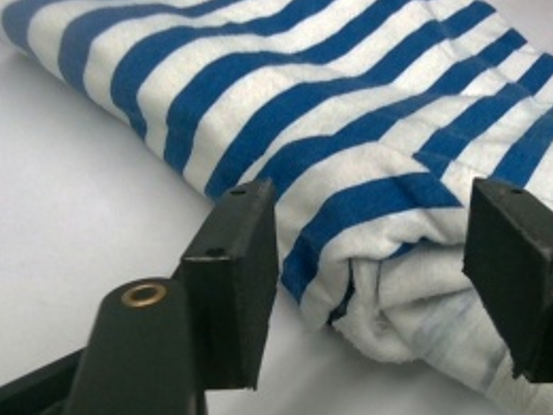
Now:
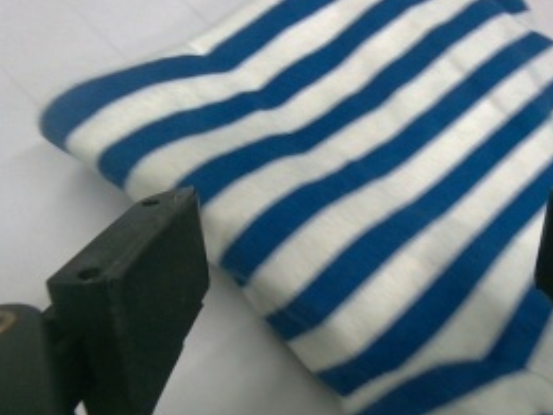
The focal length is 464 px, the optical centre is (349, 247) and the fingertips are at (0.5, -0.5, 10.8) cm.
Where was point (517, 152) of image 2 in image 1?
[389, 20]
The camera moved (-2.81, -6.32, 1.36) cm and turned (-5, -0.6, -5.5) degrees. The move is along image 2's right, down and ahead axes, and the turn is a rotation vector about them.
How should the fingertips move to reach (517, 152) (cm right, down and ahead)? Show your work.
In image 1: (389, 20)
Lens distortion: small
Without the rotation = (389, 20) rotated by (5, 0.6, 5.5) degrees = (421, -27)
Disparity in y = -27 - 152 = -179 px
Pixels from centre = -27 - 247 = -274 px
Depth = (focal length * move down - pixels from centre * move ahead) / disparity = (464 * (-6.32) - (-274) * 1.36) / (-179) = (-2932.48 - (-372.64)) / (-179) = -2559.84 / (-179) = 14.3 cm
Right of the camera = (x - centre x) * depth / focal length = (517 - 349) * 14.3 / 464 = 5.2 cm
Down from the camera = (y - centre y) * depth / focal length = (152 - 247) * 14.3 / 464 = -2.9 cm
Offset = (right, down, depth) - fingertips = (5.2, -2.9, 14.3) - (0.5, -0.5, 10.8) = (4.7, -2.4, 3.5) cm
Between the fingers? no
